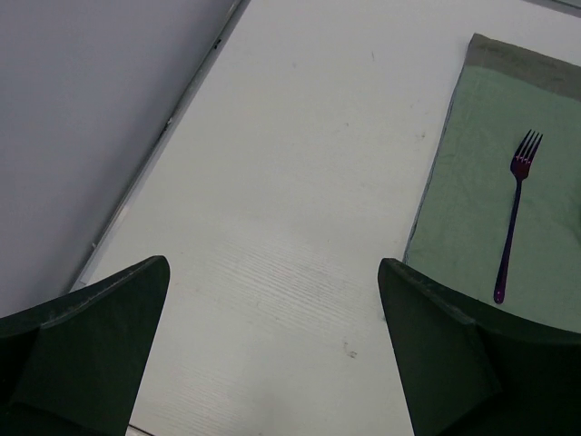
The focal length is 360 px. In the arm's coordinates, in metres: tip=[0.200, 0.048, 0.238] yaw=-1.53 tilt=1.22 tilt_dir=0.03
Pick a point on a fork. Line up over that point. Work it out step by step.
Fork: pixel (514, 213)
Where the gripper would land: (275, 314)
Gap right in the image: about 0.271 m
Gap up in the image: about 0.110 m
Image right, in the arm's axes = (cos(yaw), sin(yaw)) = (cos(-1.53), sin(-1.53)) = (0.041, -0.999)
Image up, in the arm's axes = (-sin(yaw), cos(yaw)) = (0.999, 0.041)
Move = gap right * image right + gap up * image up = 0.271 * (0.041, -0.999) + 0.110 * (0.999, 0.041) = (0.121, -0.266) m
Target = tip + move = (0.200, 0.048) + (0.121, -0.266) = (0.321, -0.218) m
Distance to move = sqrt(0.121^2 + (-0.266)^2) = 0.292 m
Lined up already (within 0.02 m)? 0.292 >= 0.02, so no
